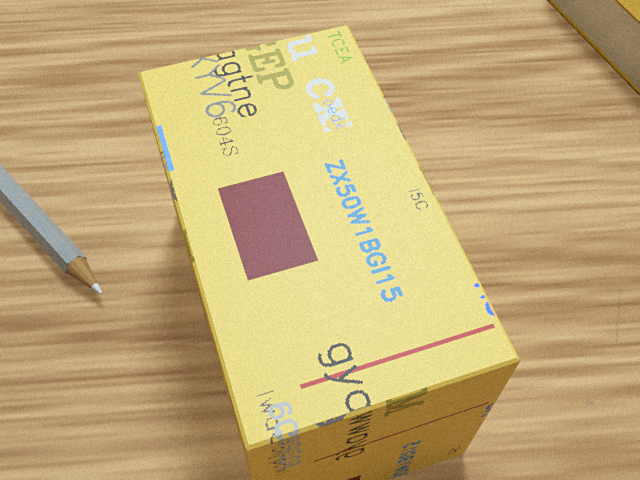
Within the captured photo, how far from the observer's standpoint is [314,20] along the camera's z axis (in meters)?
0.335

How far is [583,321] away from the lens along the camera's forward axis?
0.840 feet

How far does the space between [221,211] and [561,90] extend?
0.187 meters

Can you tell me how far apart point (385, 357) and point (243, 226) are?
49 millimetres

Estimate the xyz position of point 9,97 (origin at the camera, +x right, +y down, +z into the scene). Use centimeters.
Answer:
(-12.9, -5.9, 30.8)

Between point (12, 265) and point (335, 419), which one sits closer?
point (335, 419)

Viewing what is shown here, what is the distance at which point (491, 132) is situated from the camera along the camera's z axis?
0.301 metres

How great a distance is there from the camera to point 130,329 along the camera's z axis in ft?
0.829

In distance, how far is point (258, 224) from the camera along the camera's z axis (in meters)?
0.187

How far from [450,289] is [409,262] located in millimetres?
12

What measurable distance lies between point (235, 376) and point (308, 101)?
84 mm

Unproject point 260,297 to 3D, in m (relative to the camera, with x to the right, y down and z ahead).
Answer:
(-0.014, 0.014, 0.176)

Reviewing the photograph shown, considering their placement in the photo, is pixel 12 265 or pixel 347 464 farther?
pixel 12 265

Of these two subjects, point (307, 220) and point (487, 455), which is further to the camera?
point (487, 455)

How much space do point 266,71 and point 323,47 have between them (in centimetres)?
1.9

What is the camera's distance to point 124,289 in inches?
10.27

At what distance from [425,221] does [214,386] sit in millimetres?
97

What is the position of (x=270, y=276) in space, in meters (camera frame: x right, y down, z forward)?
(-0.012, 0.009, 0.179)

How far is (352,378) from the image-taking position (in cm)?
16.5

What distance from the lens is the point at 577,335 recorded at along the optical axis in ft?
0.831

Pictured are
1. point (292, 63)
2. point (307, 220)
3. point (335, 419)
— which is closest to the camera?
point (335, 419)

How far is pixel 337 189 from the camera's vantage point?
193 millimetres

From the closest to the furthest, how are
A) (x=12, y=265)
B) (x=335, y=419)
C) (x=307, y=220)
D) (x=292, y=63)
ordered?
1. (x=335, y=419)
2. (x=307, y=220)
3. (x=292, y=63)
4. (x=12, y=265)
